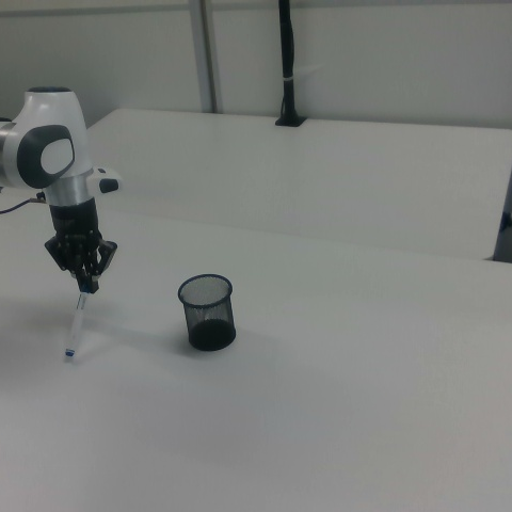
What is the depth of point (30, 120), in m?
0.93
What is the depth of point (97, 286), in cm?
114.0
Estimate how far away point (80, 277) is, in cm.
114.0
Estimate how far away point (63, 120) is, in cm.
97.1
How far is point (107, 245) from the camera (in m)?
1.09
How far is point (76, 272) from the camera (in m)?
1.13
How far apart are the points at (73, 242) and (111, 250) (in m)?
0.07
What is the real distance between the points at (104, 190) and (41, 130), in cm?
16.4
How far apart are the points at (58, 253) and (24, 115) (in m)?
0.27
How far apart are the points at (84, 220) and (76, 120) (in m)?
0.16
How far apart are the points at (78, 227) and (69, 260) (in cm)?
8.3
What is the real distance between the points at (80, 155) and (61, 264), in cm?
21.6
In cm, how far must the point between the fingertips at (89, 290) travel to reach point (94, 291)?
1.6
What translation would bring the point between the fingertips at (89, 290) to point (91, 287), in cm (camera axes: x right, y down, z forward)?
0.7, -0.7, -2.0
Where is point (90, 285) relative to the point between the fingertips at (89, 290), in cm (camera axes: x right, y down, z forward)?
0.5, -1.0, -2.1
